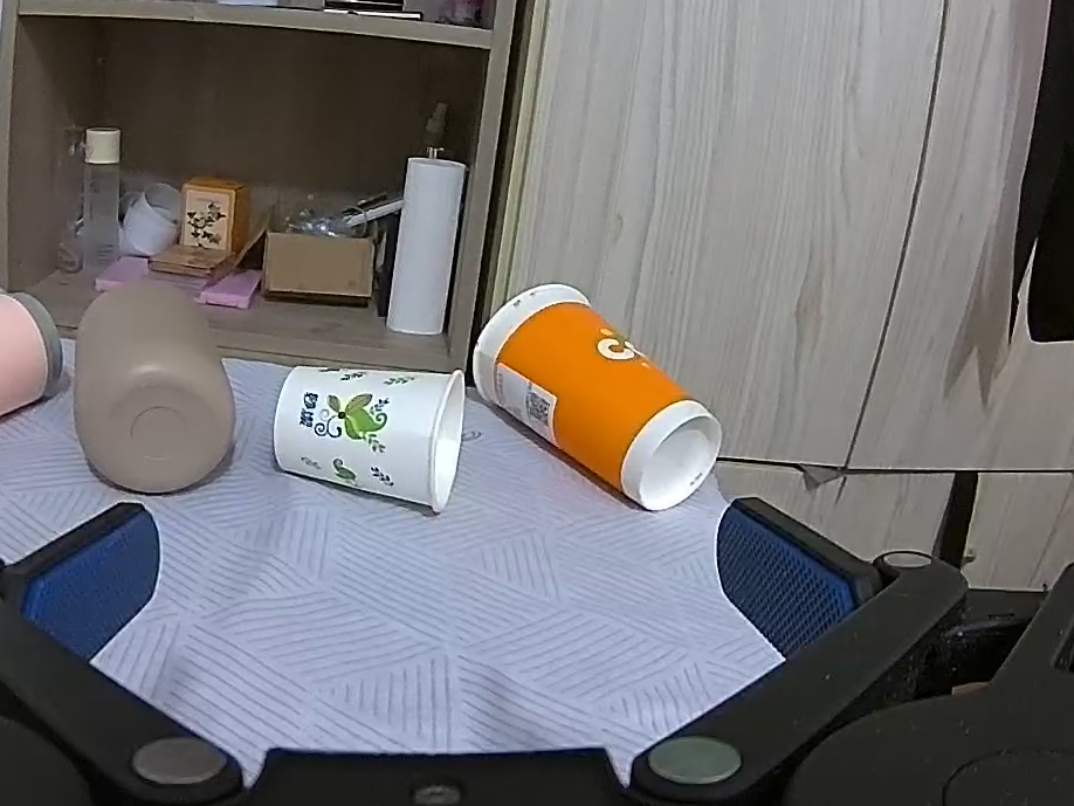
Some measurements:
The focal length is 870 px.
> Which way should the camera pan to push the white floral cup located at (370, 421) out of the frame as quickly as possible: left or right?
right
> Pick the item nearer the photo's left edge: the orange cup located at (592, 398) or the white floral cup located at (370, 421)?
the white floral cup
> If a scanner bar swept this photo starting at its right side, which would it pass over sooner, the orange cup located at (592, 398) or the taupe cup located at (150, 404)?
the orange cup
